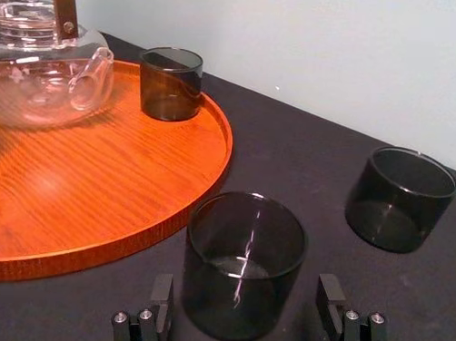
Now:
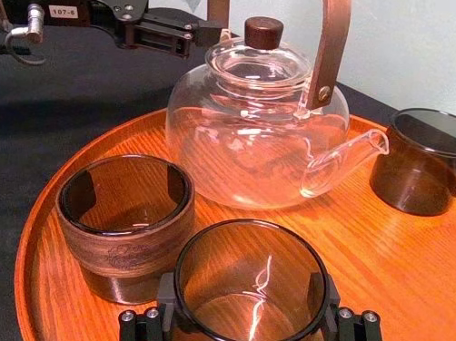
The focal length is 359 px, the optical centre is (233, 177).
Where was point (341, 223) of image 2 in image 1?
[113, 133]
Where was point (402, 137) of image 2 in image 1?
[148, 66]
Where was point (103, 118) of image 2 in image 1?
out of view
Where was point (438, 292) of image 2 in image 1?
[173, 162]
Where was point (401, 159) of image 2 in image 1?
[151, 83]
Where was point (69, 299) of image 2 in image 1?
out of view
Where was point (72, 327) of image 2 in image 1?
out of view
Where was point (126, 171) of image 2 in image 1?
out of view
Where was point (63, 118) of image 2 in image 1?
out of view
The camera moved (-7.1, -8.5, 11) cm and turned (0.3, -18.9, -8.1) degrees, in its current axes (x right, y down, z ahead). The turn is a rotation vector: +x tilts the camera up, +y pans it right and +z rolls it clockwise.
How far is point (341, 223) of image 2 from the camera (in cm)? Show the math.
Match in image 1: (113, 133)
Lens distortion: small
Corrected for the turn = (113, 133) rotated by (-0.3, 18.9, 8.1) degrees = (242, 130)
Disparity in x = 242 - 341 = -99 px
Pixels from centre = 242 - 233 = 9 px
Depth = (focal length * move right - pixels from centre * move ahead) / disparity = (359 * (-7.1) - 9 * 11) / (-99) = (-2548.9 - 99) / (-99) = -2647.9 / (-99) = 26.7 cm
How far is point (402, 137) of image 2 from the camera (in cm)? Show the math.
Match in image 1: (148, 66)
Lens distortion: small
Corrected for the turn = (148, 66) rotated by (-0.3, 18.9, 8.1) degrees = (284, 67)
Disparity in x = 284 - 402 = -118 px
Pixels from centre = 284 - 233 = 51 px
Depth = (focal length * move right - pixels from centre * move ahead) / disparity = (359 * (-7.1) - 51 * 11) / (-118) = (-2548.9 - 561) / (-118) = -3109.9 / (-118) = 26.4 cm
